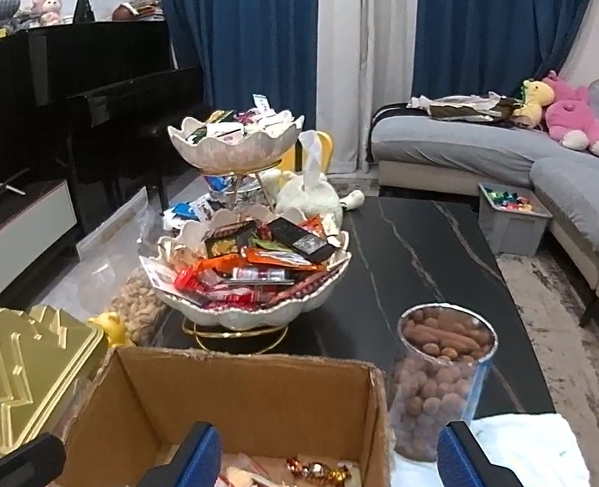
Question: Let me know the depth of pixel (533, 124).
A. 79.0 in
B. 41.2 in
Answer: A

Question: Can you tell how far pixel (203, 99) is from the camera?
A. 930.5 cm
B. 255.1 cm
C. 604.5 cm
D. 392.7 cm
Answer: B

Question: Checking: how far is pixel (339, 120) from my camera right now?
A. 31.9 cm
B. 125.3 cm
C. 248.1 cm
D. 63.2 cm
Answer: C

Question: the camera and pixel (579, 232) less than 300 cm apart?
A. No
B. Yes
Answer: B

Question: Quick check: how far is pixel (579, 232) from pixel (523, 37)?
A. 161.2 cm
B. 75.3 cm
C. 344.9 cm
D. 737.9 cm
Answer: A

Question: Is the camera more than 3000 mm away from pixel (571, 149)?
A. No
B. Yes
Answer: A

